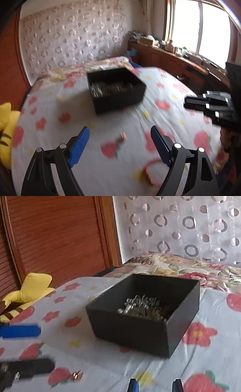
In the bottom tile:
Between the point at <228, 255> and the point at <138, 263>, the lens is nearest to the point at <138, 263>.
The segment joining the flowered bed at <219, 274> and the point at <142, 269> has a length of 50 centimetres.
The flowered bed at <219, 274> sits 112 centimetres from the camera.
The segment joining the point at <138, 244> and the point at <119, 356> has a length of 220 centimetres.
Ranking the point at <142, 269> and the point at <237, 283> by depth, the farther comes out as the point at <142, 269>.
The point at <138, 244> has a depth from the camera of 232 centimetres.
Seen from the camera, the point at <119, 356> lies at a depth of 25 centimetres.
